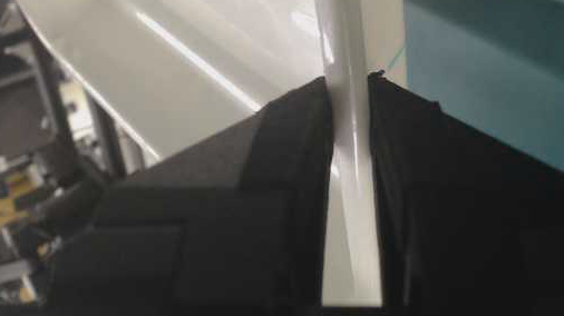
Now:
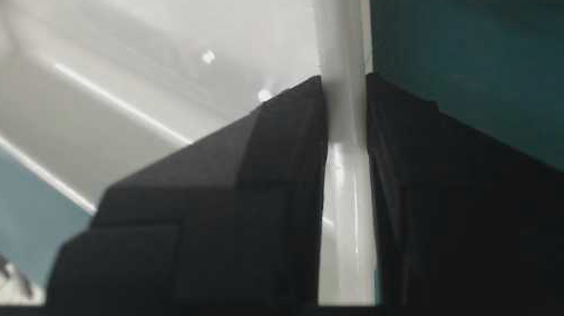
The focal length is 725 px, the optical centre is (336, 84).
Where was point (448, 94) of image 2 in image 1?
out of view
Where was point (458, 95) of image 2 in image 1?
out of view
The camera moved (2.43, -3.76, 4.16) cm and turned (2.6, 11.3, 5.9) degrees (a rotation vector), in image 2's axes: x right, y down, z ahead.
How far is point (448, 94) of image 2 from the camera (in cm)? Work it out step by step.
Match in image 1: out of view, so can't triangulate
Depth by eye: about 19.7 cm
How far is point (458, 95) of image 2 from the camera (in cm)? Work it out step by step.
Match in image 1: out of view, so can't triangulate
Depth by eye: about 19.5 cm
